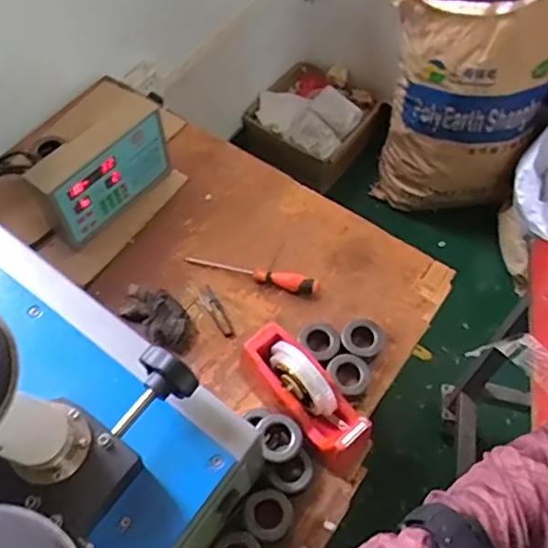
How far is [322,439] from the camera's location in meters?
0.753

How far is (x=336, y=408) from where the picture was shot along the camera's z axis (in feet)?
2.459

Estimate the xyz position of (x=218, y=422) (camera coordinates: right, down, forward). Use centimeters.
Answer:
(-6.0, 15.9, 62.7)

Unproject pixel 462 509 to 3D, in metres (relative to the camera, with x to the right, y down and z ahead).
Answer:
(0.114, 0.142, 0.355)

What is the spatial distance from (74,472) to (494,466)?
355 mm

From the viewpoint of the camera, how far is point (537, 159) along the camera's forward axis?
144.4 cm

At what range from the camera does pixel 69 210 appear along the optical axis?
870mm

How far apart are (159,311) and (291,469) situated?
0.930 ft

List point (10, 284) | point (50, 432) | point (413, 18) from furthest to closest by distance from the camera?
point (413, 18) > point (10, 284) > point (50, 432)

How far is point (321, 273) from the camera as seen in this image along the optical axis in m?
0.936

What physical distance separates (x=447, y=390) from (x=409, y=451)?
7.04 inches

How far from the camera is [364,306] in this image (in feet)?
3.032

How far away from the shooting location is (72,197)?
86.2 centimetres

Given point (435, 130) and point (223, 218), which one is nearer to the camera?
point (223, 218)

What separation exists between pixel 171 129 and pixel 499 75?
781mm

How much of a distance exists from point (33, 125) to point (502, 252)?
1260 millimetres

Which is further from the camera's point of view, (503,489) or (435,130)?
(435,130)

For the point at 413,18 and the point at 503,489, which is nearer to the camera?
the point at 503,489

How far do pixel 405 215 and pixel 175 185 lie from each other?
92.0cm

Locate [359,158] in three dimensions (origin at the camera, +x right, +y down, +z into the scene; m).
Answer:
(0.246, -0.331, 1.688)

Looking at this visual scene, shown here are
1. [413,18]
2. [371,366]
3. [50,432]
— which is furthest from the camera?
[413,18]

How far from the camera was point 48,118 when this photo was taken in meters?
1.075

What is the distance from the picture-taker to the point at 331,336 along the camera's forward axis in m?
0.851
